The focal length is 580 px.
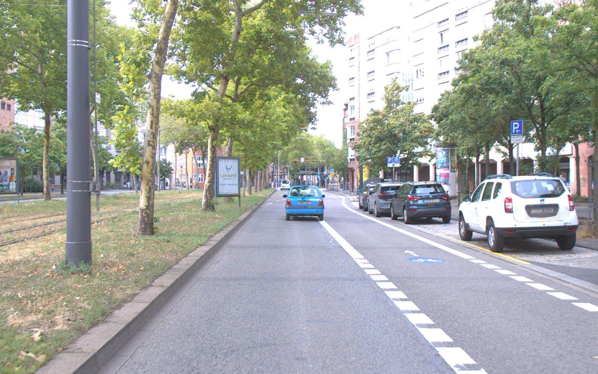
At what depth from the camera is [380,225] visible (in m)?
21.6

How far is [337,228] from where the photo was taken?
19.8 m

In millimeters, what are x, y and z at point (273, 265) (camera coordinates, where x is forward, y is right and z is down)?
(10805, -475, 1375)

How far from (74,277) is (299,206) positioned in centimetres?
1563

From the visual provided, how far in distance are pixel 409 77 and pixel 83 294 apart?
67193 millimetres

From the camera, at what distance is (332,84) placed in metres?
33.7

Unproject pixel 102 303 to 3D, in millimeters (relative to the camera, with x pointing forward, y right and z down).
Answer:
(6259, -2102, 1191)

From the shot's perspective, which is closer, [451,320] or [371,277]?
[451,320]

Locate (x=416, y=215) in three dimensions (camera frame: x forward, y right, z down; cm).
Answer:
(2163, 436, 100)

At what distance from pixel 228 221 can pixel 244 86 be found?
19.1 meters

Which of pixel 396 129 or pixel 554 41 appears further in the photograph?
pixel 396 129

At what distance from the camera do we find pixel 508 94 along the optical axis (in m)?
20.0

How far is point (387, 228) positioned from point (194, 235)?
26.7ft

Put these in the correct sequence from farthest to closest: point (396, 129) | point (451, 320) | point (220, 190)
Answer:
point (396, 129)
point (220, 190)
point (451, 320)

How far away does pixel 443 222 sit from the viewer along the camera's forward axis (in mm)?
22248

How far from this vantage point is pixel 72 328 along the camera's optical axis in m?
5.27

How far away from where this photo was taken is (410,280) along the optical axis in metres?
9.23

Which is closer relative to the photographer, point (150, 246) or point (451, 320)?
point (451, 320)

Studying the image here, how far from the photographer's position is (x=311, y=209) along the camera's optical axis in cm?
2301

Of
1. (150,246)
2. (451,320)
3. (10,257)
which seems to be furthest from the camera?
(150,246)

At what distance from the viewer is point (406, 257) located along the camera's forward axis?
1218cm

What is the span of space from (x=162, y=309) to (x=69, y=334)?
79.1 inches

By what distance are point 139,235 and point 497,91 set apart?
47.3ft
